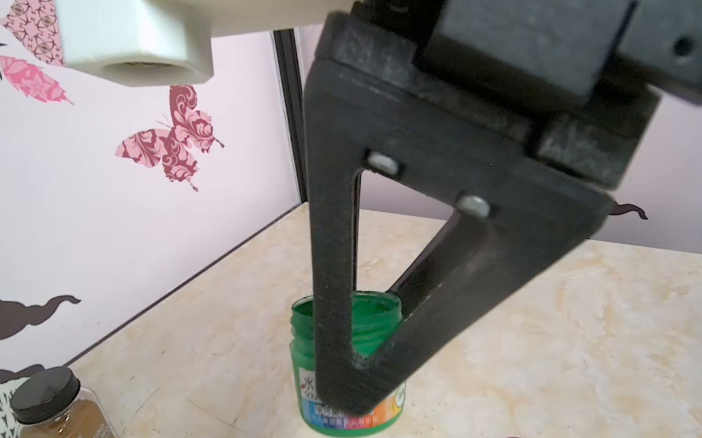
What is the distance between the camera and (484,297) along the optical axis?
0.304ft

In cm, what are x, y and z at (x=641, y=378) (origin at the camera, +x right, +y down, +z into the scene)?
(28.0, 14.5, 38.6)

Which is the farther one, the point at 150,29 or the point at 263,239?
the point at 263,239

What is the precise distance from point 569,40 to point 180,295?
62.4 centimetres

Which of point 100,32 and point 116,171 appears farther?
point 116,171

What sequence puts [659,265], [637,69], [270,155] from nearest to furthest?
[637,69], [659,265], [270,155]

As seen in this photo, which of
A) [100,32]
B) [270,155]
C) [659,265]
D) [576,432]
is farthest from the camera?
[270,155]

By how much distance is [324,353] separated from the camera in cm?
10.3

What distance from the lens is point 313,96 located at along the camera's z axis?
0.082m

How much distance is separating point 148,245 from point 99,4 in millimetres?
584

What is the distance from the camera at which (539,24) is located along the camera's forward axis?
0.065m

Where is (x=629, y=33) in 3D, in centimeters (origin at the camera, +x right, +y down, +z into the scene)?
(4.3, -2.7, 6.5)

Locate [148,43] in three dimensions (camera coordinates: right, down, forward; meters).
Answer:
(-0.049, -0.040, 0.100)

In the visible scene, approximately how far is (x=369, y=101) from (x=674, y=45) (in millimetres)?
50

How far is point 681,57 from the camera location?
0.066 meters

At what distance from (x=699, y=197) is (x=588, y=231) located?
694 millimetres

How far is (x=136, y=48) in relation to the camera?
0.100 m

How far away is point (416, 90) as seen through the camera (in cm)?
7.9

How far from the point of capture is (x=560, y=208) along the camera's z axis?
0.081 m

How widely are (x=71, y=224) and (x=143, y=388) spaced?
0.233m

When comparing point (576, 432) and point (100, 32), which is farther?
point (576, 432)

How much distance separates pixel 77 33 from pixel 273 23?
0.050m

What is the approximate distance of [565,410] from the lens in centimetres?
36.4
